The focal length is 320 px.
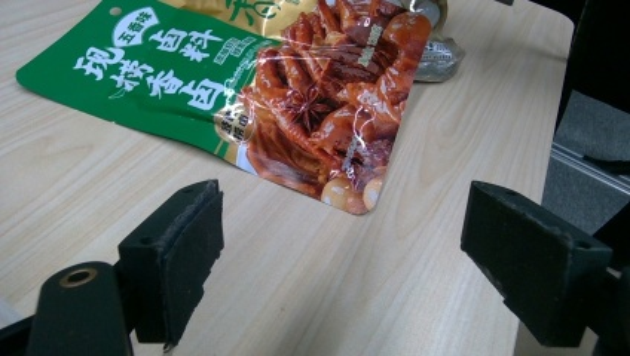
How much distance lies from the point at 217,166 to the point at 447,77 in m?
0.20

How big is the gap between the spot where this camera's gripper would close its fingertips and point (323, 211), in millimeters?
64

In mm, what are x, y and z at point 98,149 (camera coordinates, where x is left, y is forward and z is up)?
(121, 179, 16)

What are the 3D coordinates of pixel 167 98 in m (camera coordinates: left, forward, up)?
(0.091, 0.196, 0.049)

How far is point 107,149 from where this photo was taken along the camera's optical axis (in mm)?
180

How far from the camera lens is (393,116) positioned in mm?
206

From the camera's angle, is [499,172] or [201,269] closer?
[201,269]

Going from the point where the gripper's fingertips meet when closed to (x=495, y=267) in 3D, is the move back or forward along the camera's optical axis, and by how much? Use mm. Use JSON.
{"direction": "back", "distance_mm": 32}

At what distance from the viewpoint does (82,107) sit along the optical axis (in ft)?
0.64

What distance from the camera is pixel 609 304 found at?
6.0 cm

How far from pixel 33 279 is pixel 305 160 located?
136 mm

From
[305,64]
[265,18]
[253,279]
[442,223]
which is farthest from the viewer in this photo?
[265,18]

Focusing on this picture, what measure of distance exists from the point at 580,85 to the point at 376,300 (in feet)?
4.70

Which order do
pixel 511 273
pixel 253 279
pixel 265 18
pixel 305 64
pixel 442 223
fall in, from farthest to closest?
pixel 265 18
pixel 305 64
pixel 442 223
pixel 253 279
pixel 511 273

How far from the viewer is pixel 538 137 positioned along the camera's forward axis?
0.24m

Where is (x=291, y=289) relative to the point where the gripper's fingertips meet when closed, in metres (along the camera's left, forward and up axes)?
(0.020, 0.036, -0.045)

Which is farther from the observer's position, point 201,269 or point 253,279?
point 253,279

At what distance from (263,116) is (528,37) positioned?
304 millimetres

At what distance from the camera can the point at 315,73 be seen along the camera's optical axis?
20.7 centimetres

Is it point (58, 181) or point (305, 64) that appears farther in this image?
point (305, 64)

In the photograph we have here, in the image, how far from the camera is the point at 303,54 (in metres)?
0.21

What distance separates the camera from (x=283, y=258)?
15.8 cm

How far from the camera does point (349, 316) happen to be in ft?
0.48

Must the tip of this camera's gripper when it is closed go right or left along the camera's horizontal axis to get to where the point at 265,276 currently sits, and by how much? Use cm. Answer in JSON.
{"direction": "left", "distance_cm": 3.3}

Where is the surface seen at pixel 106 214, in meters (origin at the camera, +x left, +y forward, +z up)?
(0.103, 0.158, -0.018)

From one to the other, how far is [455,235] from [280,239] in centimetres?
9.8

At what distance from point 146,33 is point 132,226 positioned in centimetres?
14.5
